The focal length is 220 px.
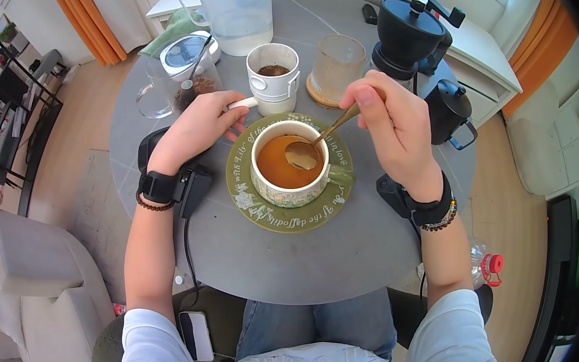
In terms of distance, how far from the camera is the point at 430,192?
0.601 ft

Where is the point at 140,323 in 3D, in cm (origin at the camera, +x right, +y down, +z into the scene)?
(-17.5, 17.5, 18.2)

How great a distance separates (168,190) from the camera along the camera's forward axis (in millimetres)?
228

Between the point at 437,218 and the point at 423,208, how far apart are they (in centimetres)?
2.3

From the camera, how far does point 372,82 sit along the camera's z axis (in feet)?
0.47

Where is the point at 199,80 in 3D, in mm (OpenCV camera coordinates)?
(-156, -179, 344)

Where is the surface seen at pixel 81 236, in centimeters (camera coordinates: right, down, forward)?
(-111.2, 30.4, 78.0)

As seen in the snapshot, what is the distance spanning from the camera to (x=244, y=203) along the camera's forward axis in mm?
269

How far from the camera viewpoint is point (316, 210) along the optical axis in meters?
0.27

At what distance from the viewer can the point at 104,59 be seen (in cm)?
95.8

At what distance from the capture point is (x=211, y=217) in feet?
0.95

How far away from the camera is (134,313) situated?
0.19m

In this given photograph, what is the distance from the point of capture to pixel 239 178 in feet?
0.92

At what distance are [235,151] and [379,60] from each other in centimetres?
24.6
